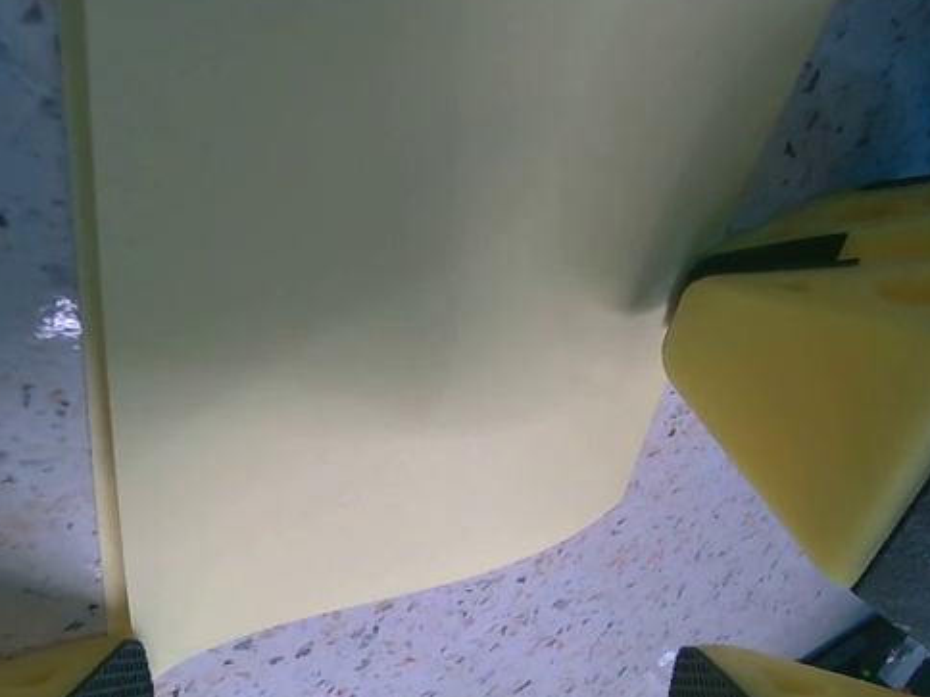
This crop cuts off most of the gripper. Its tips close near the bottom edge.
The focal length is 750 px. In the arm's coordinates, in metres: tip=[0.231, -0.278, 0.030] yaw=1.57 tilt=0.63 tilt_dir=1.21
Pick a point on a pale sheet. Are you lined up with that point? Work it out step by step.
Pale sheet: pixel (410, 181)
Going straight down, the gripper lands at: (326, 565)
Gap right in the image ≈ 0.014 m
Gap up in the image ≈ 0.054 m
Image right, in the arm's axes = (cos(yaw), sin(yaw)) = (cos(1.57), sin(1.57)) = (0.001, 1.000)
Image up, in the arm's axes = (-sin(yaw), cos(yaw)) = (-1.000, 0.001)
Move = gap right * image right + gap up * image up = 0.014 * (0.001, 1.000) + 0.054 * (-1.000, 0.001) = (-0.054, 0.014) m
Goal = tip + move = (0.231, -0.278) + (-0.054, 0.014) = (0.177, -0.264) m
Distance to move = sqrt((-0.054)^2 + 0.014^2) = 0.056 m
Lined up (within 0.02 m)? 0.056 >= 0.02, so no
